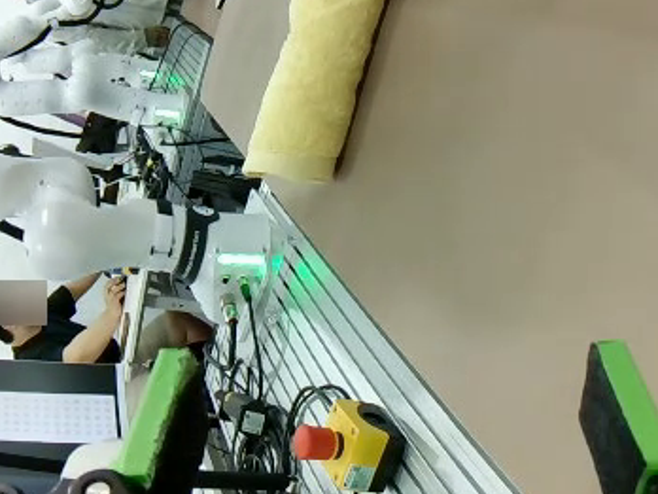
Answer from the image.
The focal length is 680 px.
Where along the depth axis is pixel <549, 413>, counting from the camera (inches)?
about 12.9 inches
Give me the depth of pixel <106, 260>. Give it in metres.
about 1.021 metres
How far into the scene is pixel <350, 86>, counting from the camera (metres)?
about 0.571 metres
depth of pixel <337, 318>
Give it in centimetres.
about 89.2 centimetres
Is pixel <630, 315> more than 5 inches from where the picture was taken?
yes
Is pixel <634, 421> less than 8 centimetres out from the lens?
no
